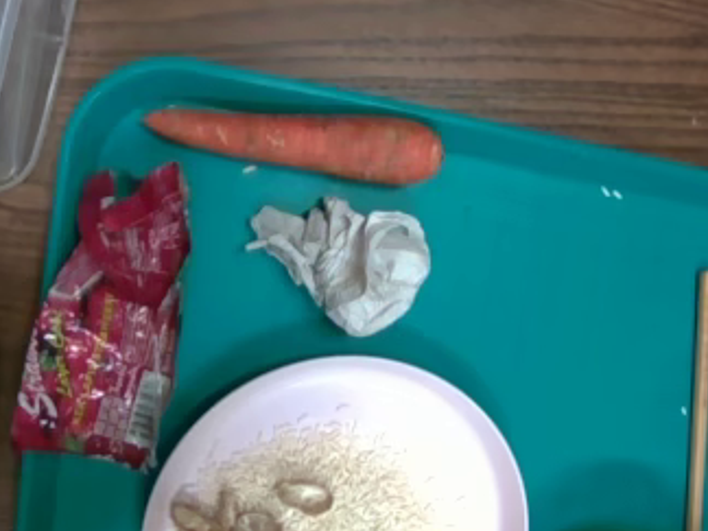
- Let's figure out how wide the red wrapper seen at (x=101, y=352) is.
a) 3.9 inches
b) 7.2 inches
c) 1.2 inches
d) 2.1 inches
- d
- Along whichever side is longest, how long is the red wrapper seen at (x=101, y=352)?
a) 4.5 inches
b) 2.4 inches
c) 1.3 inches
d) 8.4 inches
- a
- Give the 3D distance separating the orange carrot seen at (x=383, y=149) and the white plate seen at (x=376, y=396).
a) 2.6 inches
b) 4.5 inches
- b
- Find the distance between the white plate seen at (x=376, y=396) and the camera.
a) 64.5 inches
b) 13.4 inches
c) 141.7 inches
d) 29.3 inches
- b
